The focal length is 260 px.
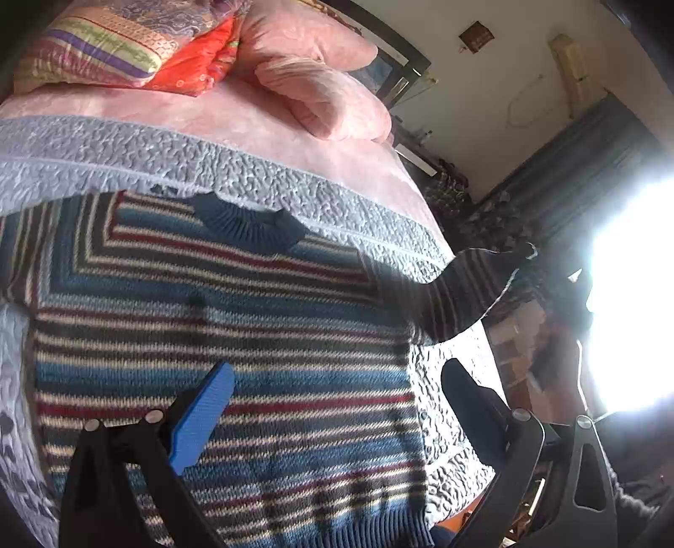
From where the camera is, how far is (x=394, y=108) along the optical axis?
4.616 ft

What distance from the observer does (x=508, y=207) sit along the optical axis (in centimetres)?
181.7

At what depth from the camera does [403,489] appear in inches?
11.30

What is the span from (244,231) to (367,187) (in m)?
0.44

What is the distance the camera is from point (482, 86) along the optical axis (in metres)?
1.20

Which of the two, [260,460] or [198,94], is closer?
[260,460]

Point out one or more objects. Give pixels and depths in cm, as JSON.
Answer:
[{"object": "sweater", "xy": [219, 337], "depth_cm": 26.8}, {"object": "pillows", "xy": [320, 84], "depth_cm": 56.5}]

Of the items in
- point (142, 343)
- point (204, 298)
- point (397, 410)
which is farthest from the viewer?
point (397, 410)

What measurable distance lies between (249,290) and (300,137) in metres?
0.51

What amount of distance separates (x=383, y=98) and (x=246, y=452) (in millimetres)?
1731

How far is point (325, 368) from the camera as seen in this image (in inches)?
13.03

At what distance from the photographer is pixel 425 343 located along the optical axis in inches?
18.81

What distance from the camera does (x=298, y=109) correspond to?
0.63 metres

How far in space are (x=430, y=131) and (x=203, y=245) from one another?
189.4cm

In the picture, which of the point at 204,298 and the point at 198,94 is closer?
the point at 204,298

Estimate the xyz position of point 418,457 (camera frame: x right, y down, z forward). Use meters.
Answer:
(0.133, 0.275, 0.336)

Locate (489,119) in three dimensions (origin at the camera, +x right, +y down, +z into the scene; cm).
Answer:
(119.5, -129.8, 143.0)

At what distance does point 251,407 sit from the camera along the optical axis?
249 millimetres
